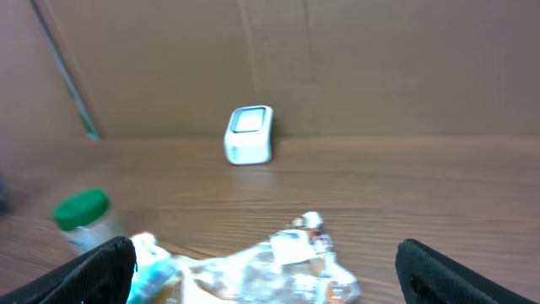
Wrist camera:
<question>Which of these two is further from the camera: pixel (425, 89), pixel (168, 240)?</question>
<answer>Pixel (425, 89), by depth.</answer>
<question>Give an estimate of the distance between pixel (353, 17) and pixel (103, 109). Answer in cm.</question>
<answer>Roughly 83.9 centimetres.</answer>
<question>Along the viewing direction, how far away is pixel (103, 109) (cm)?</question>
<answer>Depth: 92.6 centimetres.</answer>
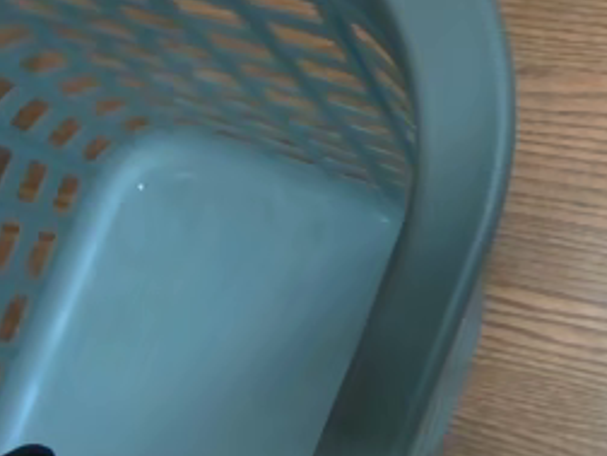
<question>Which of these two is further from the camera: pixel (309, 254), pixel (480, 264)?</question>
<answer>Pixel (309, 254), by depth.</answer>
<question>Give an estimate of the distance between pixel (121, 343) and pixel (309, 254). Answer in cm.</question>
<answer>Roughly 11.9 centimetres.</answer>
<question>Along the viewing direction, how far away is pixel (263, 334) (cm)?</question>
<answer>Depth: 43.8 centimetres.</answer>
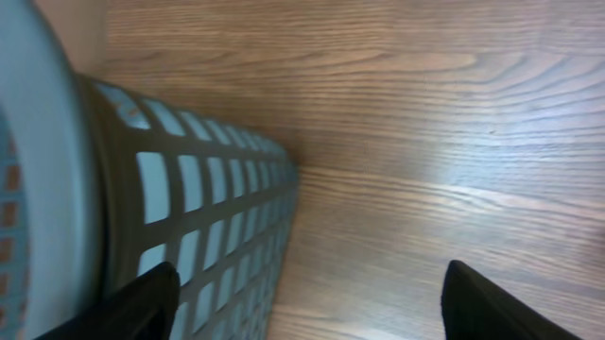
<question>Which of these two is further from the camera: pixel (476, 69), pixel (95, 244)?</question>
<answer>Pixel (476, 69), by depth.</answer>
<question>Give an estimate of the distance between pixel (406, 178) and pixel (368, 148). Answer in cm.</question>
<answer>Roughly 4.8 centimetres.</answer>
<question>Along the viewing direction, how far away is pixel (321, 244) (cm)?</question>
<answer>Depth: 34.0 centimetres.</answer>
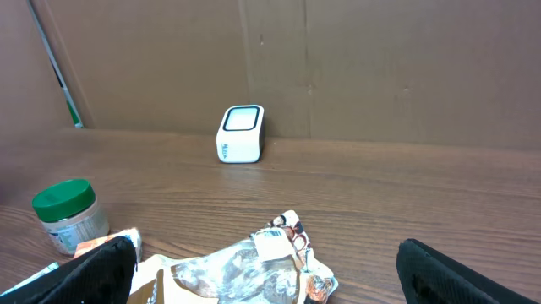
<question>Which of these two is further from the camera: pixel (79, 247), pixel (484, 123)?</question>
<answer>Pixel (484, 123), by depth.</answer>
<question>Give an estimate of the distance between pixel (95, 61) and pixel (196, 162). Answer in cm.</question>
<answer>Roughly 52.9 centimetres.</answer>
<question>Along the viewing direction, how far away is pixel (229, 158) (cm)?</question>
<answer>Depth: 56.3 centimetres.</answer>
